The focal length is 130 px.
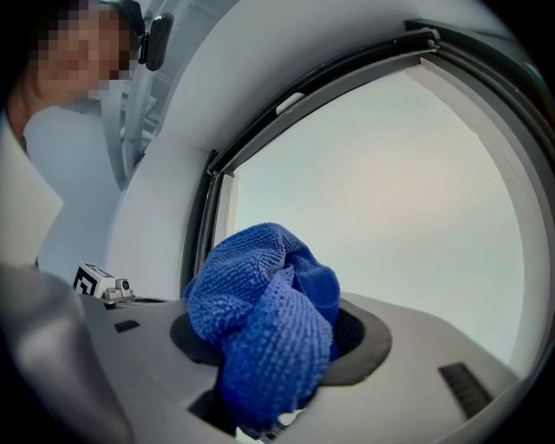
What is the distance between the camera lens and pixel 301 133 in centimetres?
33.1

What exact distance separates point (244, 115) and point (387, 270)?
1.989 feet

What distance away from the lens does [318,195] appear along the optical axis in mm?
253

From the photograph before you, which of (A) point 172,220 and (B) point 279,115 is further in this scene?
(A) point 172,220

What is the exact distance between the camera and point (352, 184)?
0.692 ft

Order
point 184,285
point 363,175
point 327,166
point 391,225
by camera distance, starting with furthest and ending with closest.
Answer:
1. point 184,285
2. point 327,166
3. point 363,175
4. point 391,225

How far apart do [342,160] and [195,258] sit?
1.592ft

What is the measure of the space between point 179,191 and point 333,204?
53.7 centimetres

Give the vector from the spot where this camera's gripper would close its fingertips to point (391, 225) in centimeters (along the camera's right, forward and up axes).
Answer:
(17.1, 5.0, 4.9)

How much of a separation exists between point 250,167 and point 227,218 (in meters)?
0.21

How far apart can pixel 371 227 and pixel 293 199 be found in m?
0.17

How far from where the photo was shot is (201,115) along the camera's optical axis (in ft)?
1.24

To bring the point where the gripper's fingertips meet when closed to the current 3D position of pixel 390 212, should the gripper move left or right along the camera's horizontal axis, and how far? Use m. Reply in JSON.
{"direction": "right", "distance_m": 0.173}

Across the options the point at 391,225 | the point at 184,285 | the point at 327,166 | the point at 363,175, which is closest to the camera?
the point at 391,225

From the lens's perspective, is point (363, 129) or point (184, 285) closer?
point (363, 129)

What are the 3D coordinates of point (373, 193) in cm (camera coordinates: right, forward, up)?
(15.3, 18.4, 4.6)

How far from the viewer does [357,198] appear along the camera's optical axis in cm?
20.0

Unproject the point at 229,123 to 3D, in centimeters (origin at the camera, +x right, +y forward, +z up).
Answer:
(-19.6, 43.1, 39.3)

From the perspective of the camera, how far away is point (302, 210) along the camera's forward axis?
0.889ft

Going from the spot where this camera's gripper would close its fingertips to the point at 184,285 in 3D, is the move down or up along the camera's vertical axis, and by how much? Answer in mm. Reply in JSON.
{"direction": "down", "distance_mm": 156}

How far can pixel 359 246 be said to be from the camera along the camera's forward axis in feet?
0.60

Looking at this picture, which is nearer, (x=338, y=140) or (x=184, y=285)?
(x=338, y=140)

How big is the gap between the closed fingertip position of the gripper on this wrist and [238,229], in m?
0.33

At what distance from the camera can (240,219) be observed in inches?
16.50

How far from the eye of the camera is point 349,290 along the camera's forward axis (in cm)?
17.6

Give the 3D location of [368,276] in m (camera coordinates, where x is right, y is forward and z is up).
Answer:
(0.133, 0.164, -0.080)

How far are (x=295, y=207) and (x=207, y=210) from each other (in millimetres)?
332
